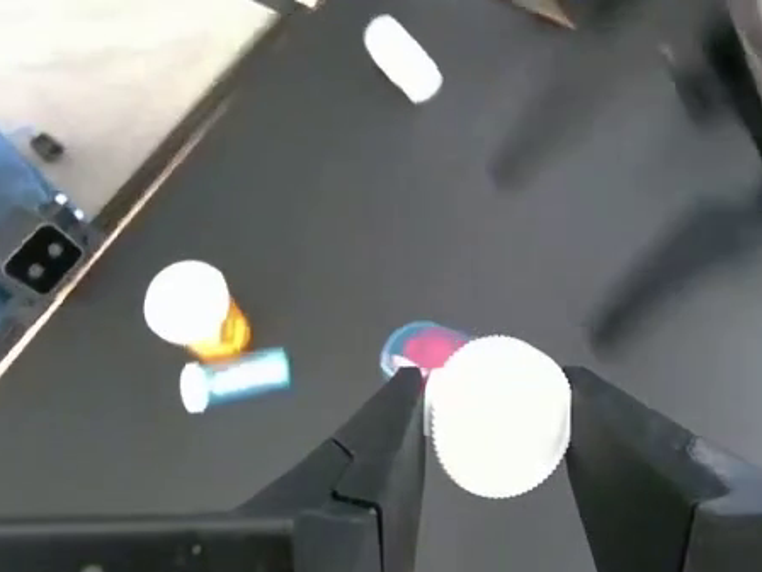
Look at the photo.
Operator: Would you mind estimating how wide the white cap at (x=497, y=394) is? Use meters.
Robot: 0.024
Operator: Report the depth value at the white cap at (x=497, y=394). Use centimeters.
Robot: 9.1
